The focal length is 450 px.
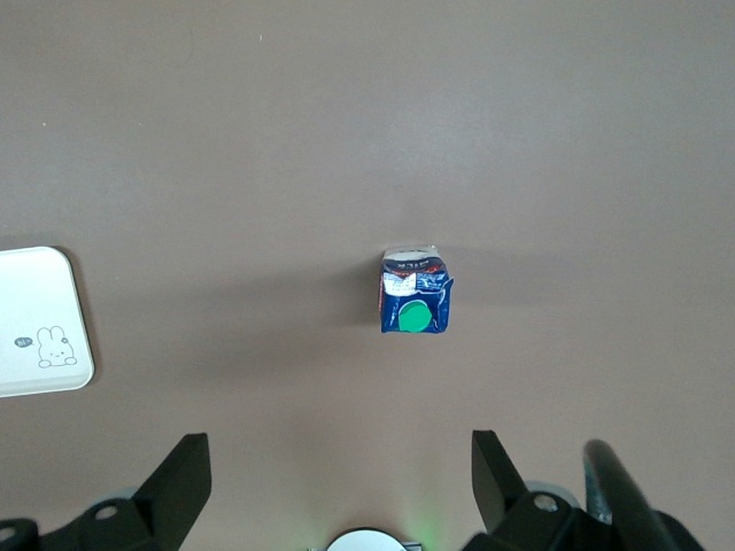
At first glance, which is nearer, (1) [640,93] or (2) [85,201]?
(1) [640,93]

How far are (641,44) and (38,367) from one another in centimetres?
97.2

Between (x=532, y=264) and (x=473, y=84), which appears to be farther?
(x=532, y=264)

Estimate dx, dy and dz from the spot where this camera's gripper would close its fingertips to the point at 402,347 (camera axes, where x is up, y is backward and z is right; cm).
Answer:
(-4.4, -49.5, 5.8)

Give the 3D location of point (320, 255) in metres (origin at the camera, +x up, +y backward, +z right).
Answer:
(0.031, -0.637, -0.070)

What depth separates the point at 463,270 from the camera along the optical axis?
2.087 ft

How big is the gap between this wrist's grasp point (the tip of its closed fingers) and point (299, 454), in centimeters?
58.0

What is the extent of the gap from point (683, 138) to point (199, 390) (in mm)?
781

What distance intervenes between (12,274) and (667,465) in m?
1.03

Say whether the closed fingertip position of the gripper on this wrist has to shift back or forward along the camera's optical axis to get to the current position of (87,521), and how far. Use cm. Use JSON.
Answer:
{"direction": "back", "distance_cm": 6.3}

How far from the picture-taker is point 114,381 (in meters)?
0.68

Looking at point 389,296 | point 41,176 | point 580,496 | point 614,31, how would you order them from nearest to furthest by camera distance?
1. point 389,296
2. point 614,31
3. point 41,176
4. point 580,496

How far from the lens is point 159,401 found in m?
0.68

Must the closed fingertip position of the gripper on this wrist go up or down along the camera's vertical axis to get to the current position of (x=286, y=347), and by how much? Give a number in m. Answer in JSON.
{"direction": "down", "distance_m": 0.044}

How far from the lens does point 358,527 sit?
71.4 cm

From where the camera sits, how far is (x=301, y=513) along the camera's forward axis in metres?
0.71

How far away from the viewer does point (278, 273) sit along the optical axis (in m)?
0.64

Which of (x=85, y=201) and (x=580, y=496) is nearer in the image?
(x=85, y=201)

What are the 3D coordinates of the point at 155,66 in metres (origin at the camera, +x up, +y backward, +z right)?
(0.286, -0.595, -0.290)

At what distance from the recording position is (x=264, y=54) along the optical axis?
590mm

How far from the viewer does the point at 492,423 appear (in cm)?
67.7

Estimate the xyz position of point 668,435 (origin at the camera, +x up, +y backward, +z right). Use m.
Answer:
(-0.243, -0.675, 0.458)

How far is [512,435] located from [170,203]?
2.012ft

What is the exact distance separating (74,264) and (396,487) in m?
0.59

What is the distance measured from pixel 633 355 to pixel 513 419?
20.0 cm

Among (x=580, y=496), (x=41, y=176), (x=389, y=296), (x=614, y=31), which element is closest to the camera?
(x=389, y=296)

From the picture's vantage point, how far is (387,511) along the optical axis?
70.8 cm
